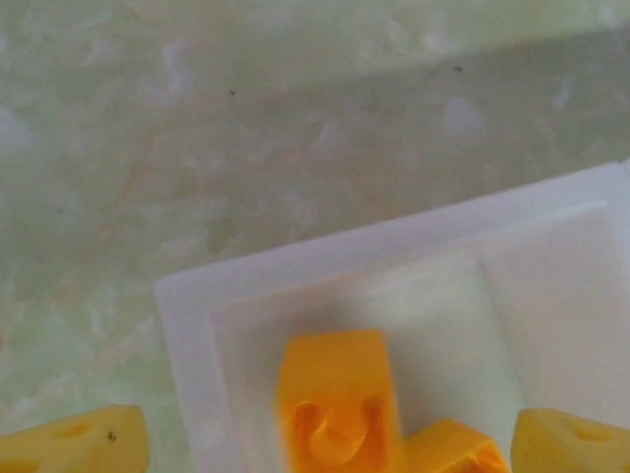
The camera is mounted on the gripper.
Question: farther from camera: the spot at pixel (282, 232) or the containers at (190, 323)?
Answer: The spot at pixel (282, 232).

Question: farther from camera: the spot at pixel (594, 133) or the spot at pixel (490, 403)?
Answer: The spot at pixel (594, 133).

Question: farther from camera: the spot at pixel (323, 329) or the spot at pixel (194, 429)?
Answer: The spot at pixel (323, 329).

